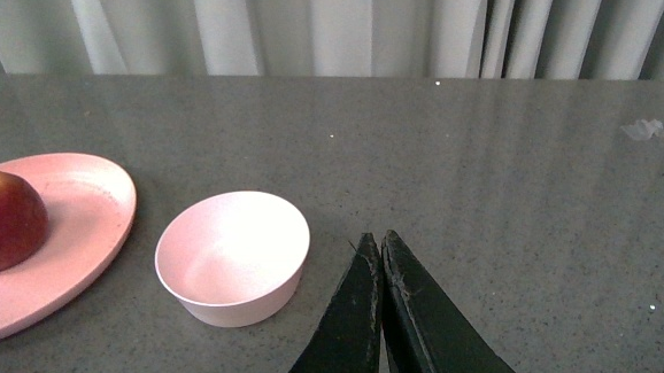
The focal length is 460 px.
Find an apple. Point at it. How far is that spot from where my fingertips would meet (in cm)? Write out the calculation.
Where the fingertips would meet: at (378, 244), depth ≈ 10.0 cm
Apple: at (12, 217), depth ≈ 37.9 cm
Ahead = object depth - fingertip depth = 37.9 - 10.0 = 27.9 cm
Right of the fingertips ≈ -28.4 cm
Down from the fingertips ≈ 4.1 cm
Distance = √(ahead² + right² + down²) = √(27.9² + (-28.4)² + 4.1²) = 40.0 cm
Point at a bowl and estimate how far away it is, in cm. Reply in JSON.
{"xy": [231, 256], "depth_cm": 40.5}
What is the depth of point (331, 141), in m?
0.57
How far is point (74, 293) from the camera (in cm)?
35.9
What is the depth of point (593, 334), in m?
0.34
